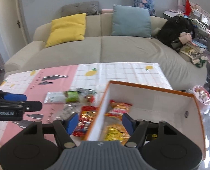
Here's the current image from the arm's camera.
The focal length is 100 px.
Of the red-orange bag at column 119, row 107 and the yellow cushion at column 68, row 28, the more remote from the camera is the yellow cushion.
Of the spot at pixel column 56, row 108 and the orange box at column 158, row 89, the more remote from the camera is the spot at pixel column 56, row 108.
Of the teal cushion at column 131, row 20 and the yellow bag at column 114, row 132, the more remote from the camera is the teal cushion.
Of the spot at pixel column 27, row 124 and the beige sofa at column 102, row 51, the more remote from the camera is the beige sofa at column 102, row 51.
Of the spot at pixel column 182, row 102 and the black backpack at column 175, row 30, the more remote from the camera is the black backpack at column 175, row 30.
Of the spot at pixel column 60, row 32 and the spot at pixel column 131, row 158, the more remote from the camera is the spot at pixel column 60, row 32.
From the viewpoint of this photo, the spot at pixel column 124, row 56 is 68 cm away.
